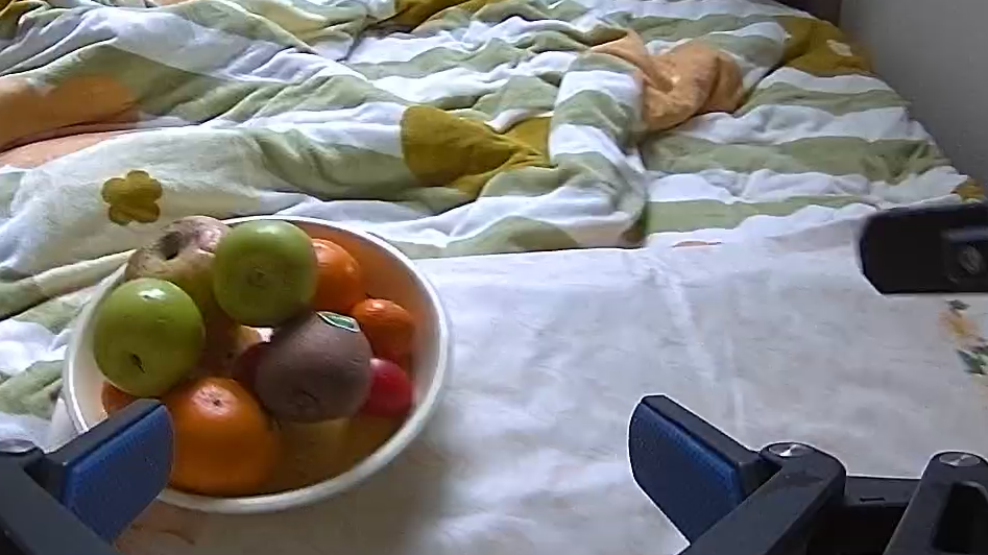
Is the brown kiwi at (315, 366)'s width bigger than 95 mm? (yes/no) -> no
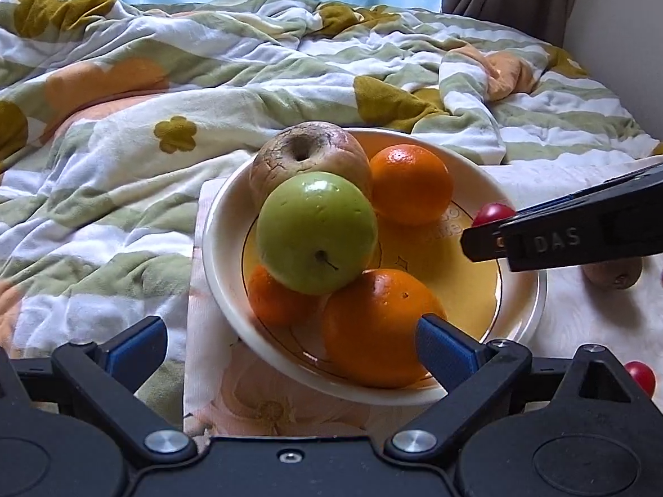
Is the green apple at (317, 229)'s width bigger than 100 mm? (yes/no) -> no
